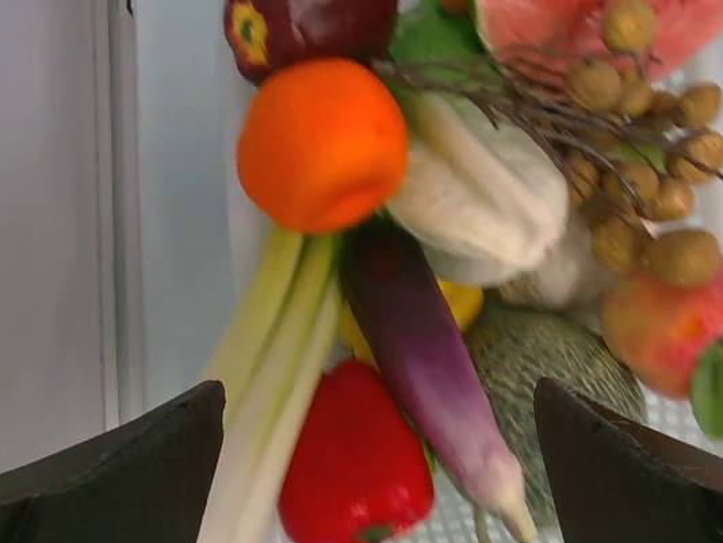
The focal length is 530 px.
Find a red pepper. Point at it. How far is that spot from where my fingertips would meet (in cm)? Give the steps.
Where the fingertips would meet: pixel (378, 392), depth ≈ 14.9 cm
Red pepper: pixel (358, 488), depth ≈ 22.4 cm
Ahead = object depth − fingertip depth = 22.4 − 14.9 = 7.5 cm
Right of the fingertips ≈ -1.0 cm
Down from the fingertips ≈ 5.0 cm
Total distance = √(ahead² + right² + down²) = √(7.5² + (-1.0)² + 5.0²) = 9.1 cm
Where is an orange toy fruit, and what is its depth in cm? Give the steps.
Position in the image: (321, 148)
Edges: (259, 206), (383, 83)
Apparent span = √((383 − 259)² + (206 − 83)²) = 175 px
Real span ≈ 7.0 cm
Depth = focal length × real span / apparent span = 530 × 7.0 / 175 = 21.2 cm
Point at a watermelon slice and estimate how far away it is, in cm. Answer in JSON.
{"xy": [565, 23], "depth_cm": 23.9}
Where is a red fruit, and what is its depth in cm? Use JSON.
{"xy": [658, 325], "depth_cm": 23.3}
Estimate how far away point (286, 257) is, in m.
0.25
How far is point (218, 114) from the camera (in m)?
0.36
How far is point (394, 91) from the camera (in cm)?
24.5
